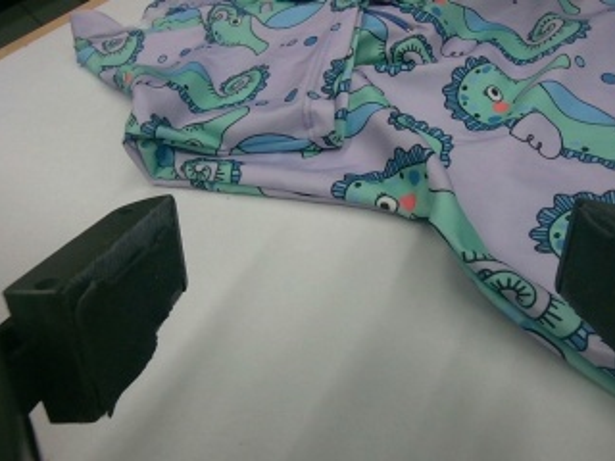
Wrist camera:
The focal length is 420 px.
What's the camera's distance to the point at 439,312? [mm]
137 millimetres
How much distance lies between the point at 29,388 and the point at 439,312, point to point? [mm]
112 millimetres
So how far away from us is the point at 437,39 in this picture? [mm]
227 millimetres
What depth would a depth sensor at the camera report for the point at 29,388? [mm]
65 millimetres
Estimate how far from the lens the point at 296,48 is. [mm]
237 millimetres
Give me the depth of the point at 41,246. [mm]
202 millimetres
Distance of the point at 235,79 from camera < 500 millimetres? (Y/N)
Y
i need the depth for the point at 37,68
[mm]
340 millimetres
